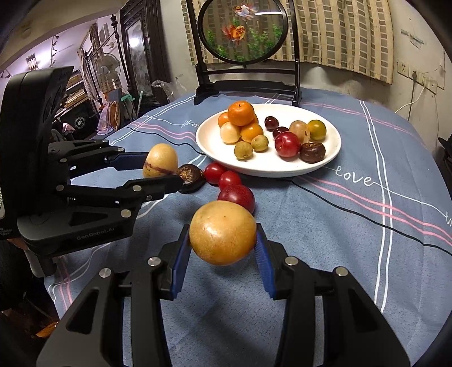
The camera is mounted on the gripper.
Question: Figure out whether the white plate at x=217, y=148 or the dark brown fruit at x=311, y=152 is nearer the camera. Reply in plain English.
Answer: Between the dark brown fruit at x=311, y=152 and the white plate at x=217, y=148, the lens is nearest to the dark brown fruit.

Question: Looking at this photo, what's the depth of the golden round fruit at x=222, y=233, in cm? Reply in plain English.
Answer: From the lens, the golden round fruit at x=222, y=233 is about 9.7 centimetres away.

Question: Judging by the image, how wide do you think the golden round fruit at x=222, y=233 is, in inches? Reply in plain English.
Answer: Edge to edge, the golden round fruit at x=222, y=233 spans 1.7 inches.

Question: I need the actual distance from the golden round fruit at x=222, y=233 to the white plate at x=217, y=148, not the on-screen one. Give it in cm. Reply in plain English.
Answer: In the real scene, the golden round fruit at x=222, y=233 and the white plate at x=217, y=148 are separated by 21.9 centimetres, point to point.

